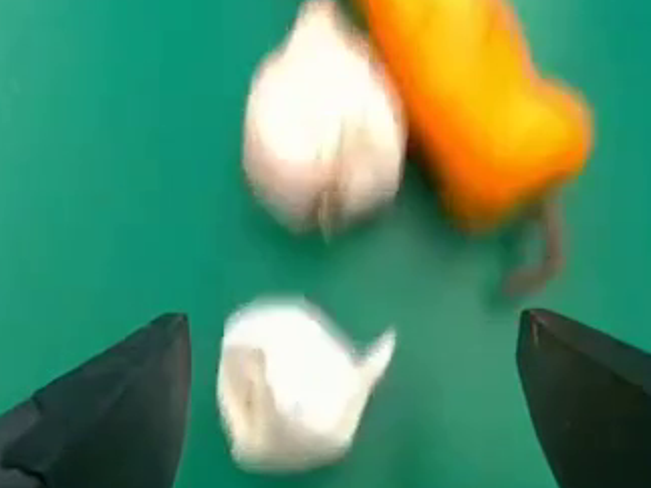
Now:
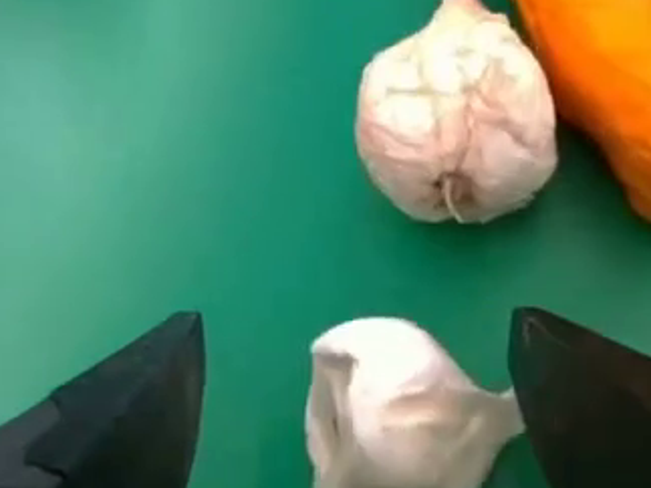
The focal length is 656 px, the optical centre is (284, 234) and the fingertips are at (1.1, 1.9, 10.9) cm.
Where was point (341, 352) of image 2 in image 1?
[256, 345]
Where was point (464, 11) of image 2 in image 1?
[333, 28]
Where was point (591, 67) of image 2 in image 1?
[434, 104]
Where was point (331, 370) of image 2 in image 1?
[247, 356]
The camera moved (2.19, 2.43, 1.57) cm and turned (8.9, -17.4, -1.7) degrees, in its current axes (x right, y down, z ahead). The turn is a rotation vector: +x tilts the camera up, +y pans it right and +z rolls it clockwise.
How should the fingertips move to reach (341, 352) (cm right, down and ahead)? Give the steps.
Same point in image 1: (256, 345)
Lens distortion: small
Corrected for the turn = (256, 345) rotated by (-8.9, 17.4, 1.7) degrees = (457, 462)
Shift in x = 457 − 341 = 116 px
Pixels from centre = 457 − 284 = 173 px
Depth = (focal length × move right − pixels from centre × move ahead) / shift = (656 × 2.19 − 173 × 1.57) / 116 = (1436.64 − 271.61) / 116 = 1165.03 / 116 = 10.0 cm
Right of the camera = (x − centre x) × depth / focal length = (341 − 284) × 10.0 / 656 = 0.9 cm
Down from the camera = (y − centre y) × depth / focal length = (352 − 234) × 10.0 / 656 = 1.8 cm
Offset = (right, down, depth) − fingertips = (0.9, 1.8, 10.0) − (1.1, 1.9, 10.9) = (-0.2, -0.1, -0.9) cm
If I closed now, would that point be between the fingertips? yes
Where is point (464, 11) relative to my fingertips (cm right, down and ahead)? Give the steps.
Same point in image 1: (333, 28)
Lens distortion: small
Corrected for the turn = (333, 28) rotated by (-8.9, 17.4, 1.7) degrees = (544, 130)
Shift in y = 130 − 11 = 119 px
Pixels from centre = 130 − 234 = -104 px
Depth = (focal length × move down − pixels from centre × move ahead) / shift = (656 × 2.43 − (-104) × 1.57) / 119 = (1594.08 − (-163.28)) / 119 = 1757.36 / 119 = 14.8 cm
Right of the camera = (x − centre x) × depth / focal length = (464 − 284) × 14.8 / 656 = 4.1 cm
Down from the camera = (y − centre y) × depth / focal length = (11 − 234) × 14.8 / 656 = -5.0 cm
Offset = (right, down, depth) − fingertips = (4.1, -5.0, 14.8) − (1.1, 1.9, 10.9) = (3.0, -6.9, 3.9) cm
If I closed now, would that point be between the fingertips? no
